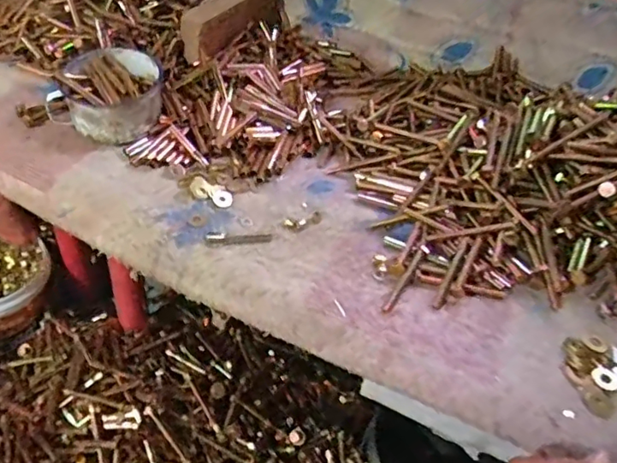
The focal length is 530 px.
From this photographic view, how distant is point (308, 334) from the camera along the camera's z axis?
599mm

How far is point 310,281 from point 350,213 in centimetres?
14.1

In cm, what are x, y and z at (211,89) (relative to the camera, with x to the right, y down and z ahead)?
(-15.9, -23.3, 84.9)

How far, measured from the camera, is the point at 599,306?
2.181 ft

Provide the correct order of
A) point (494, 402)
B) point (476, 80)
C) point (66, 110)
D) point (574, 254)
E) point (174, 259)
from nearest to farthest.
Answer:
1. point (494, 402)
2. point (174, 259)
3. point (574, 254)
4. point (66, 110)
5. point (476, 80)

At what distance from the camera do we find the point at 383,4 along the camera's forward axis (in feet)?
3.357

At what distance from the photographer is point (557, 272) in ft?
2.156

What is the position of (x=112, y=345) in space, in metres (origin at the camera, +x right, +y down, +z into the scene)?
(-0.368, 0.213, 0.976)

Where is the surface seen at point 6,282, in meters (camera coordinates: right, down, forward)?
(-0.639, 0.110, 1.071)

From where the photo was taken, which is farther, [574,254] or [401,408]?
[574,254]

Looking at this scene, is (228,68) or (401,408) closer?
(401,408)

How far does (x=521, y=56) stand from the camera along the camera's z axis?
978 millimetres

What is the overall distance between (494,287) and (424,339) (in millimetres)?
128

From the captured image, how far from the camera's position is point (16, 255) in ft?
3.590

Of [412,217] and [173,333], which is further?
[173,333]

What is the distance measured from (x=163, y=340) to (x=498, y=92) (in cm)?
75.2

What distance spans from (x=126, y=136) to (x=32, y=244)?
17.10 inches

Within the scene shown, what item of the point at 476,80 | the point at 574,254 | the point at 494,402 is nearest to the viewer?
the point at 494,402

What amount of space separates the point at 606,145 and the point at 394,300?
1.038 feet

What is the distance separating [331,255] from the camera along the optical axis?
2.216ft

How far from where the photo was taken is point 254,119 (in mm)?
824

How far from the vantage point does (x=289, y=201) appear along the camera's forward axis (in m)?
0.742

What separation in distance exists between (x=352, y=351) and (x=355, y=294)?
74mm
